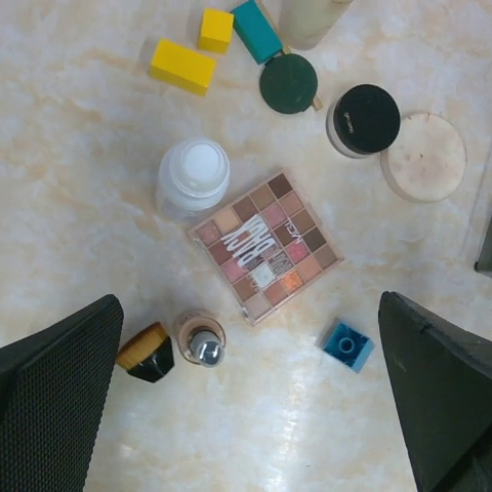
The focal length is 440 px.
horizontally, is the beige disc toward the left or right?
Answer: right
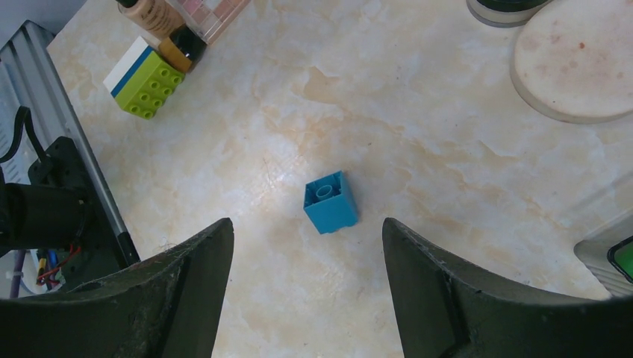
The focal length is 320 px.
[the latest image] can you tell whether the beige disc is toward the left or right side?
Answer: right
